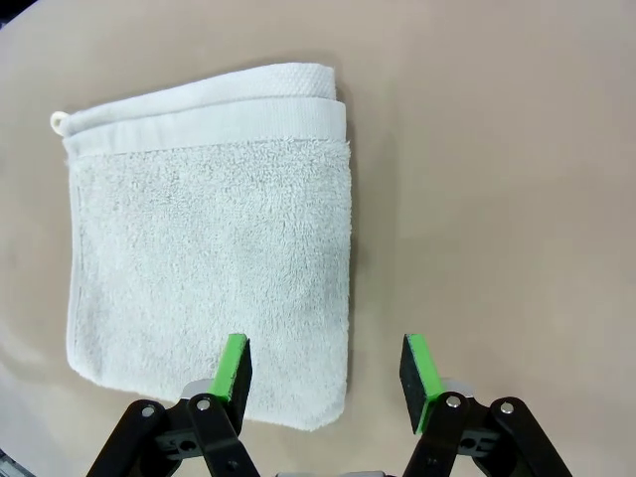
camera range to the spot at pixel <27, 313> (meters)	0.258
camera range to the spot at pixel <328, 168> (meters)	0.162
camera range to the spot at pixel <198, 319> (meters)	0.192
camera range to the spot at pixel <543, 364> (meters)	0.172
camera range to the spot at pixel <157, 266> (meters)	0.193
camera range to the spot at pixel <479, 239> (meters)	0.165
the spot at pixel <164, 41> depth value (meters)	0.173
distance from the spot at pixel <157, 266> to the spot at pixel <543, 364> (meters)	0.230
